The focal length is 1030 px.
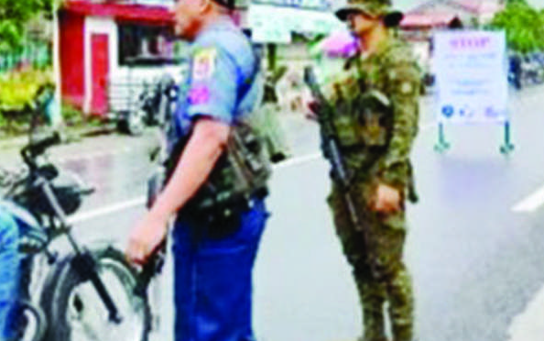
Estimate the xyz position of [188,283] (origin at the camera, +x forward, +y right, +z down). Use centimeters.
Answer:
(351, -29, 38)

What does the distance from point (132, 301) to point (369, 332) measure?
3.89 ft

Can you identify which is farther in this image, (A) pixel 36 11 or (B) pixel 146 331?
(A) pixel 36 11

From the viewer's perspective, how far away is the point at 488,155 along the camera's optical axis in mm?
15152

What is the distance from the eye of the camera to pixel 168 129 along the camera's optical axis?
11.7ft

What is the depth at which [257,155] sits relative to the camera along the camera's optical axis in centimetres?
353

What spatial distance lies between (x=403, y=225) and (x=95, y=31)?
74.2 feet

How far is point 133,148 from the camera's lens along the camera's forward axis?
1881 cm

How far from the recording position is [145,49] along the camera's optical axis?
94.1ft

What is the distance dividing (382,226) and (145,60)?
2239 centimetres

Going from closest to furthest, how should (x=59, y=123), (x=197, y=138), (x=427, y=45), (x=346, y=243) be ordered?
1. (x=197, y=138)
2. (x=346, y=243)
3. (x=59, y=123)
4. (x=427, y=45)

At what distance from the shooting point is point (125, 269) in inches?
191

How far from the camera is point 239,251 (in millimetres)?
3509

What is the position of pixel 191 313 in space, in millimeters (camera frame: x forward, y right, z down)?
(3518, -273, 484)

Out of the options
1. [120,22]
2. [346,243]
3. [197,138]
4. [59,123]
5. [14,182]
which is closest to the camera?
[197,138]

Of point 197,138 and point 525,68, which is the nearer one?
point 197,138

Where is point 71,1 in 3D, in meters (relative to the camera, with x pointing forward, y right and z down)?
(25.40, -4.99, -4.21)

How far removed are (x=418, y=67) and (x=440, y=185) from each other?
7.02 m

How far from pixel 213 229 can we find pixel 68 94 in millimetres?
23762

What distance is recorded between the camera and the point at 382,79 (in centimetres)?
477

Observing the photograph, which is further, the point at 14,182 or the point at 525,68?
the point at 525,68

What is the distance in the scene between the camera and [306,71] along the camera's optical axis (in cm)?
507

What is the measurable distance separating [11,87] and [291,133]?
20.8ft
